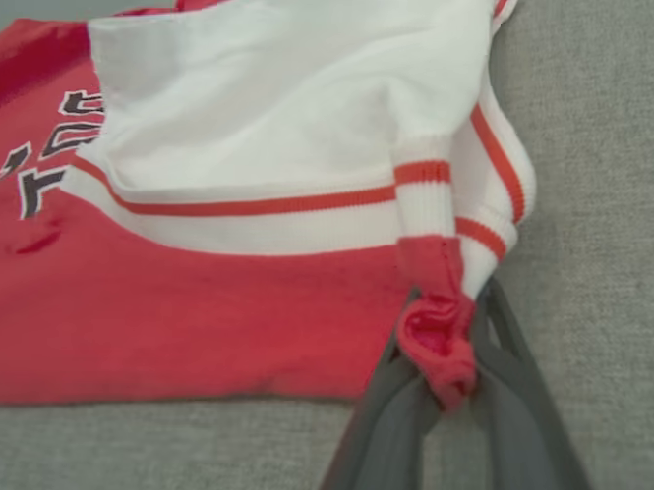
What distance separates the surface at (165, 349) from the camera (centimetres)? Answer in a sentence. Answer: The surface at (165, 349) has a depth from the camera of 14.2 cm.
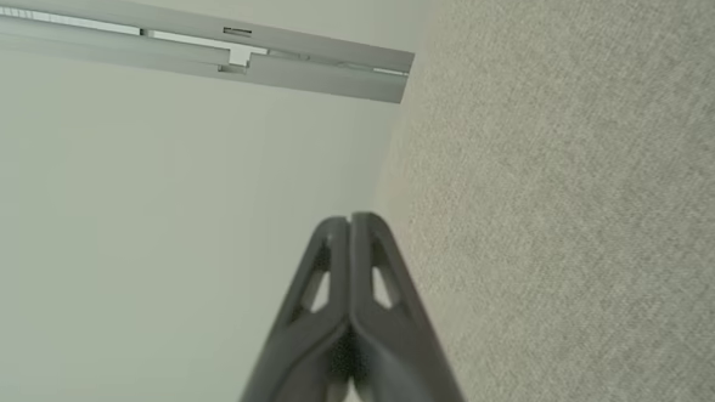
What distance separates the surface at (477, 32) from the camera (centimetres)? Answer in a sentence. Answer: The surface at (477, 32) has a depth from the camera of 33.1 cm.
